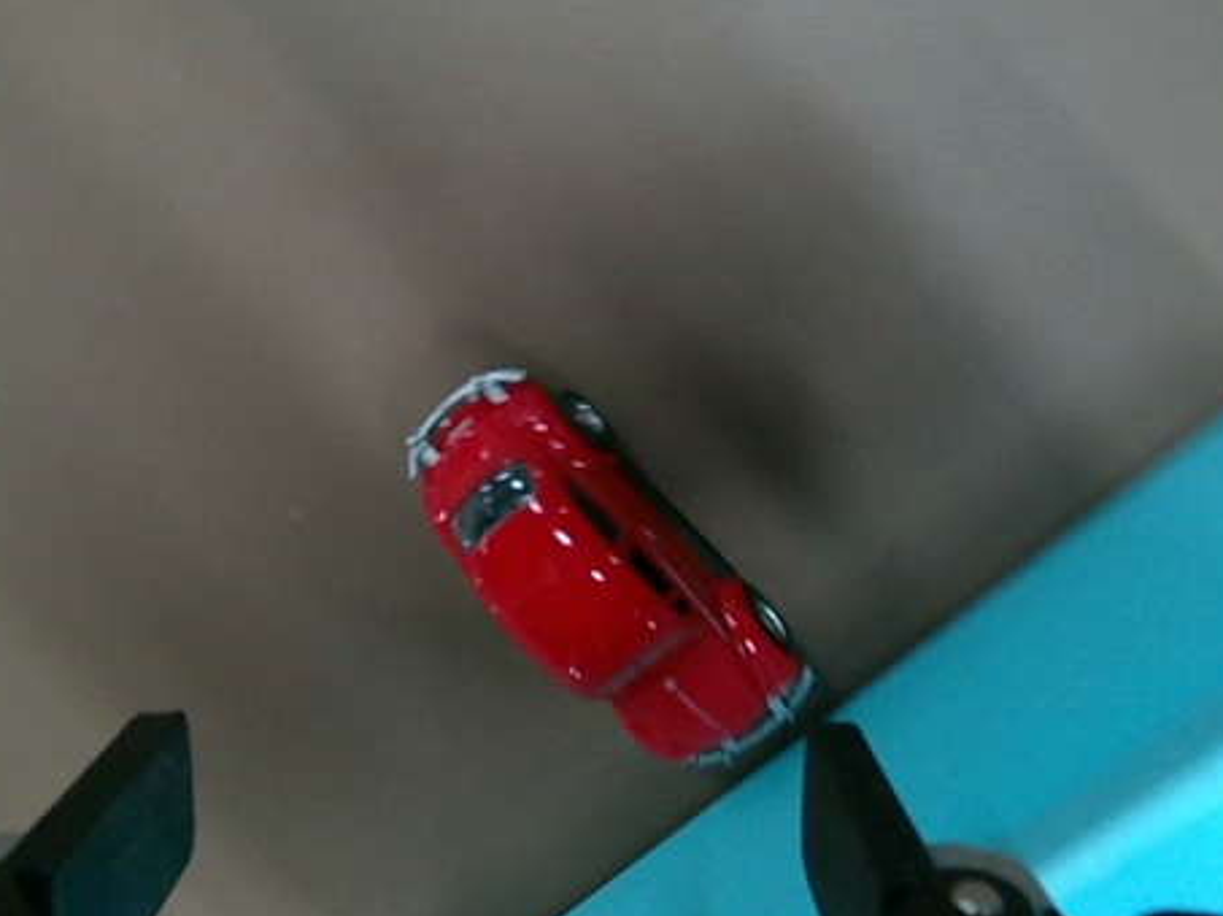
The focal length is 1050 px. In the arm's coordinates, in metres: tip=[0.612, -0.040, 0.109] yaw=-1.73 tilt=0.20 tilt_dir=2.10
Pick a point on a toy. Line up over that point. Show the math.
Toy: at (573, 549)
Going straight down, the gripper lands at: (569, 573)
Offset right in the picture ≈ 0.001 m
Offset up in the picture ≈ 0.004 m
Picture right, in the arm's axes = (cos(yaw), sin(yaw)) = (cos(-1.73), sin(-1.73)) = (-0.159, -0.987)
Picture up, in the arm's axes = (-sin(yaw), cos(yaw)) = (0.987, -0.159)
Move = offset right * picture right + offset up * picture up = 0.001 * (-0.159, -0.987) + 0.004 * (0.987, -0.159) = (0.004, -0.002) m
Target = tip + move = (0.612, -0.040) + (0.004, -0.002) = (0.616, -0.042) m
Distance to move = sqrt(0.004^2 + (-0.002)^2) = 0.004 m
Lined up to begin with (within 0.02 m)? 0.004 < 0.02, so yes
